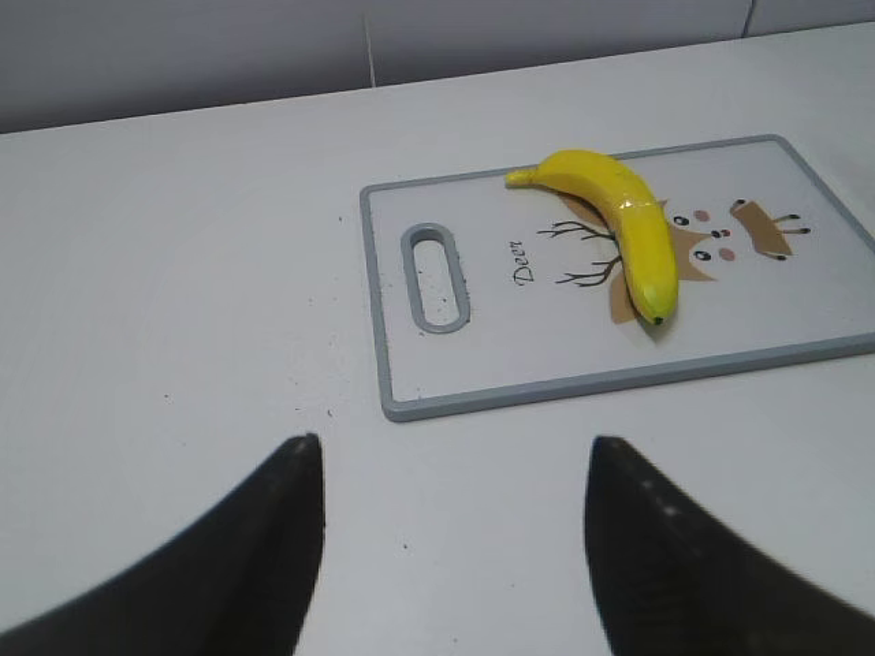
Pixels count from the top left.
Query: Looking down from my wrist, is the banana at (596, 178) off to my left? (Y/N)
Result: N
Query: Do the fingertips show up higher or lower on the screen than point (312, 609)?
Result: In the picture, the fingertips appear higher than point (312, 609).
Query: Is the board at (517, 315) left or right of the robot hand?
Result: Should be right.
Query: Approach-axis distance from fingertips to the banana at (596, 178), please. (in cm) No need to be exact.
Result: Roughly 41cm ahead of the tips.
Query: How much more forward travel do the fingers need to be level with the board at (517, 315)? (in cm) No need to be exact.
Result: About 33cm along the axis.
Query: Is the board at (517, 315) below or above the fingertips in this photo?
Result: In the photo, the board at (517, 315) is above the fingertips.
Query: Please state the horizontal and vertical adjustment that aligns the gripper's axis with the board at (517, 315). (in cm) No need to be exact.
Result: You'd move 5cm to the right and 9cm down.
